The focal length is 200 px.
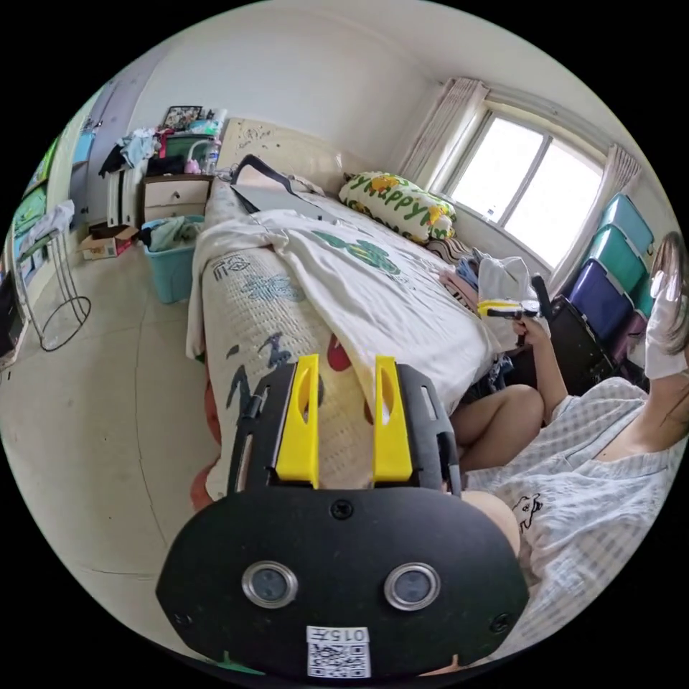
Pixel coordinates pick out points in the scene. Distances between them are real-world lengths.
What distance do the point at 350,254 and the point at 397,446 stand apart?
1.435 ft

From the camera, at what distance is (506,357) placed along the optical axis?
72.4 cm

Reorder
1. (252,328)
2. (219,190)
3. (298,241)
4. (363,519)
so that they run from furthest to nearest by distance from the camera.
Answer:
1. (219,190)
2. (298,241)
3. (252,328)
4. (363,519)

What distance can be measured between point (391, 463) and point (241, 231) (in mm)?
459

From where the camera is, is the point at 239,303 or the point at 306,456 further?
the point at 239,303

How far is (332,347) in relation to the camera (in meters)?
0.190

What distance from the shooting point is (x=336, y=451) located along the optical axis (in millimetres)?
140

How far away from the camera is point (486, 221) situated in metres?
1.328

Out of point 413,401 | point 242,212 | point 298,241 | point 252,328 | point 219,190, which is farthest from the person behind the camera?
point 219,190

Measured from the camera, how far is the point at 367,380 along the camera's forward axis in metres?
0.161

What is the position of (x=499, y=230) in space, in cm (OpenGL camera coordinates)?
(134.6, 105.8, -126.8)

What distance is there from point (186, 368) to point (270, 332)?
1.950ft

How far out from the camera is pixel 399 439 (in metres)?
0.071

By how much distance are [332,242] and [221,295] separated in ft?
1.043

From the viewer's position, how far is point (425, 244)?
147.7 centimetres

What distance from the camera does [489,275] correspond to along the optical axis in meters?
0.569

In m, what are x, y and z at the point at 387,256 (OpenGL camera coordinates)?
(0.124, 0.281, -0.552)

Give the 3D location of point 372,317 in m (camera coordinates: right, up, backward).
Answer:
(0.032, 0.042, -0.247)

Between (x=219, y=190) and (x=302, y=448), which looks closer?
(x=302, y=448)

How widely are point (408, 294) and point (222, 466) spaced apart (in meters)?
0.399

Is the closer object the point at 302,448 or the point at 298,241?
the point at 302,448

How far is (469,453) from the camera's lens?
0.429m

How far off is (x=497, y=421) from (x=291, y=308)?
530mm
